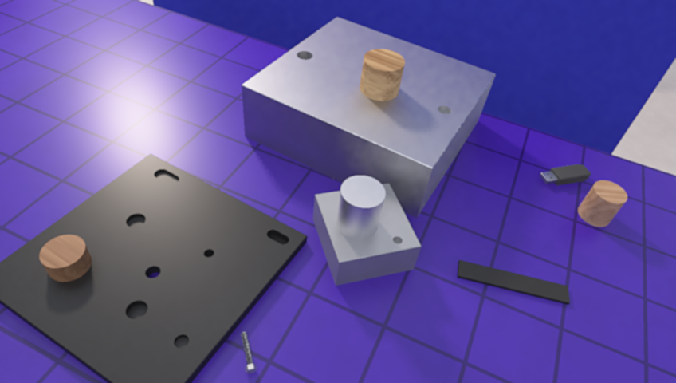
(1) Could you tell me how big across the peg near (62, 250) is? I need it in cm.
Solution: 2.9
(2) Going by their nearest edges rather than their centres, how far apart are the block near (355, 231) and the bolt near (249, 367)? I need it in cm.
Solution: 7.5
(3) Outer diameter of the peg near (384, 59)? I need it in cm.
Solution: 3.7
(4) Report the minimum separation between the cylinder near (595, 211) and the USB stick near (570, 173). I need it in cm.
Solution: 2.6
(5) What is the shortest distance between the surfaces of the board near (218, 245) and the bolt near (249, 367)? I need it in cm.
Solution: 0.7
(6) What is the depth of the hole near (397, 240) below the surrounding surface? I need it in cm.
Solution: 0.4
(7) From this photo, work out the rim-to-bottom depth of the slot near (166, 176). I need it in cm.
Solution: 0.3
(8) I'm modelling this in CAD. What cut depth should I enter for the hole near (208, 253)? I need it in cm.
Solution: 0.8
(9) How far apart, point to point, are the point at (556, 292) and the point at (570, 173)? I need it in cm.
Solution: 14.3
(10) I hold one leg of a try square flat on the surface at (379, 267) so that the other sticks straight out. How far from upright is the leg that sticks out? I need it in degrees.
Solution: 90
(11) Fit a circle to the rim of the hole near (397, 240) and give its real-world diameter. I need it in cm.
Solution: 0.7
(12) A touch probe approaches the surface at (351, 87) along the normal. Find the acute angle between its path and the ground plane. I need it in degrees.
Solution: 90
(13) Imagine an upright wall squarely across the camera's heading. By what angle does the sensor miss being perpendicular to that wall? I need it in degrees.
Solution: 44
